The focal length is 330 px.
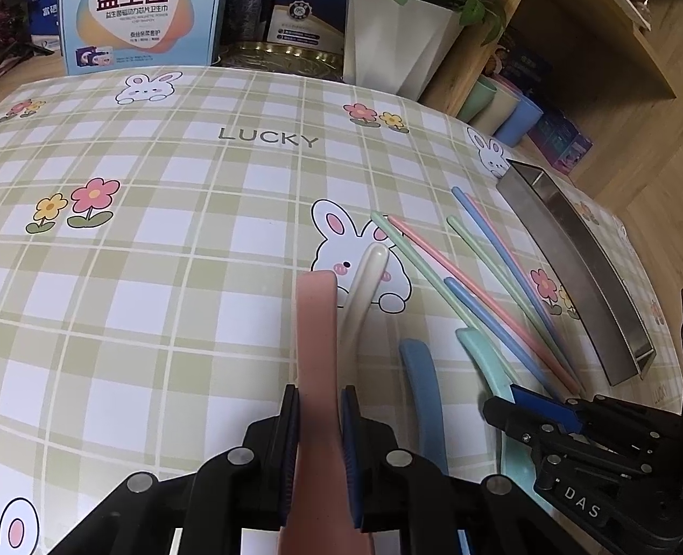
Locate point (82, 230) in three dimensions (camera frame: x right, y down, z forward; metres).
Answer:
(-0.177, -0.038, 0.176)

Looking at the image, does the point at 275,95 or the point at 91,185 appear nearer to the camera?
the point at 91,185

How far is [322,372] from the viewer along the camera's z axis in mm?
117

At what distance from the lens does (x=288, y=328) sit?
0.185 m

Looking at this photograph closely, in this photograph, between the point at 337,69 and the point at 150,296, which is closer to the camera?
the point at 150,296

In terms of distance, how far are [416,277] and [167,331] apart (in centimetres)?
17.1

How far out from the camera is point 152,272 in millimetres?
177

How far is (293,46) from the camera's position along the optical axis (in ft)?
1.728

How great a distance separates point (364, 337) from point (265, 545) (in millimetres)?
130

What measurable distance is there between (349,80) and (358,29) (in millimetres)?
99

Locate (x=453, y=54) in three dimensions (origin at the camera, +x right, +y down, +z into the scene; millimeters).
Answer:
(173, -338, 396)

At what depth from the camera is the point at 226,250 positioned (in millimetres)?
202

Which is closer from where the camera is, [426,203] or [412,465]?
[412,465]

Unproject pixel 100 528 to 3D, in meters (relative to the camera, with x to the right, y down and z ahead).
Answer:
(-0.052, 0.054, 0.041)

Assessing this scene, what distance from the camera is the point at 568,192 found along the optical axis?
0.504 metres

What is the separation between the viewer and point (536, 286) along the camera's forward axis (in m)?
0.290

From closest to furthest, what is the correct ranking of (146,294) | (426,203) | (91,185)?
(146,294) < (91,185) < (426,203)

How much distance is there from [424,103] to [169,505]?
58.9 cm

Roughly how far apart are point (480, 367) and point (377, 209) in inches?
5.79

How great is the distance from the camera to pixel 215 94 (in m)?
0.315

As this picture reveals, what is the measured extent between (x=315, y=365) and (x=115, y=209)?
0.189 metres

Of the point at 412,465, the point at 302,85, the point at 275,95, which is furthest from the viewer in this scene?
the point at 302,85

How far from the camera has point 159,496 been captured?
5.8cm
